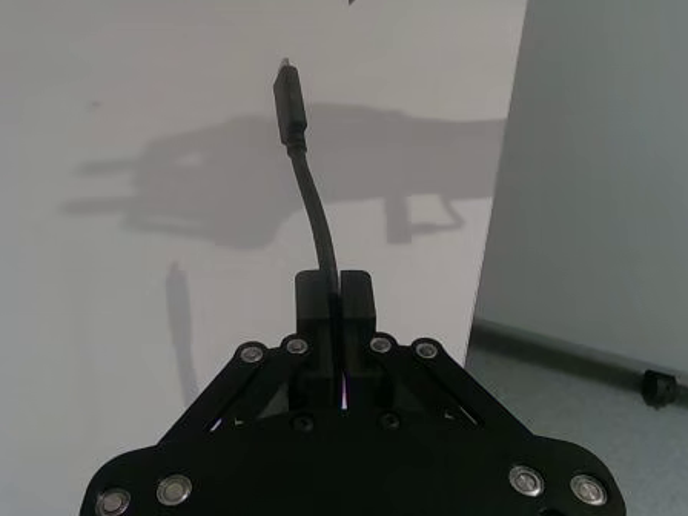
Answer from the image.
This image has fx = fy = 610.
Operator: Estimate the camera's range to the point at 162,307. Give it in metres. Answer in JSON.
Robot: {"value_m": 0.255}
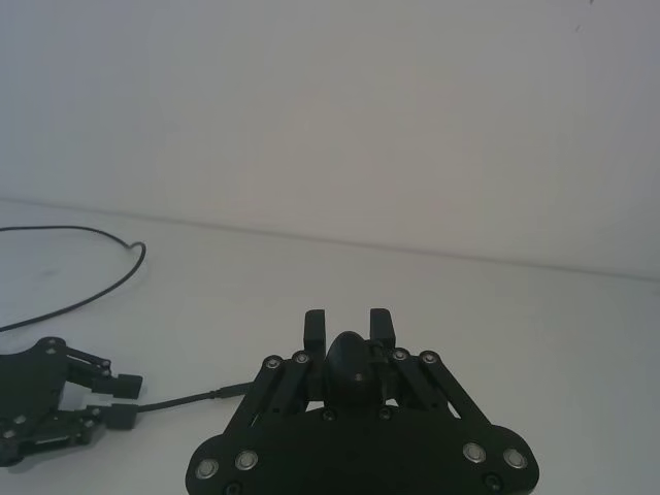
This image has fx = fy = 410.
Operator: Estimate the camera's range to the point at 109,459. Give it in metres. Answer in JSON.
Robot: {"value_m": 0.261}
